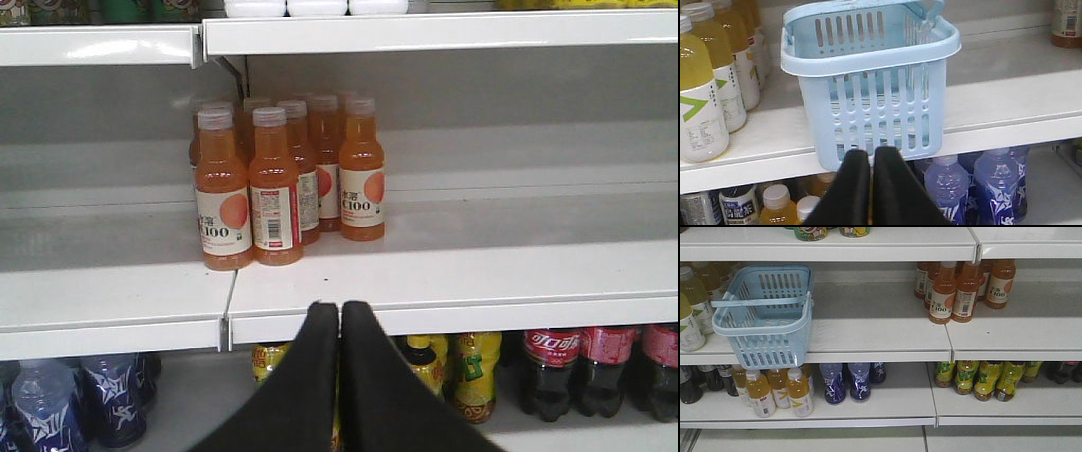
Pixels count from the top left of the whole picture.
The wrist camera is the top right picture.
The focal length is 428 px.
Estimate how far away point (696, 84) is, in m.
0.514
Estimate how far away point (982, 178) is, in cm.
70.6
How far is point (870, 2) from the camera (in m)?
0.432
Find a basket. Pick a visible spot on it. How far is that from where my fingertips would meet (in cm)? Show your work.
Where the fingertips would meet: at (870, 177), depth ≈ 12.0 cm
Basket: at (871, 89), depth ≈ 45.7 cm
Ahead = object depth - fingertip depth = 45.7 - 12.0 = 33.7 cm
Right of the fingertips ≈ 0.2 cm
Down from the fingertips ≈ -1.0 cm
Straight-line distance = √(ahead² + right² + down²) = √(33.7² + 0.2² + (-1.0)²) = 33.7 cm
